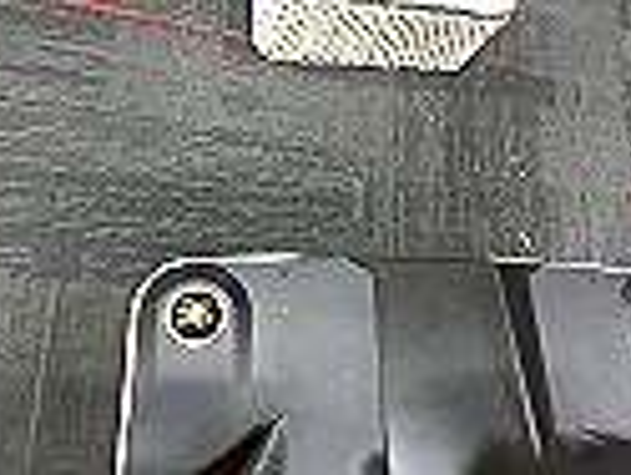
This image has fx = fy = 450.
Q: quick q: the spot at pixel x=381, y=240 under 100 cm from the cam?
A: yep
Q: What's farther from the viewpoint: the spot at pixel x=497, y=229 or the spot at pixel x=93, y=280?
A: the spot at pixel x=497, y=229
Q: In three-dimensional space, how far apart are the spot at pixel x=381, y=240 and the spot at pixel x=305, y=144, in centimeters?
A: roughly 20.6 cm
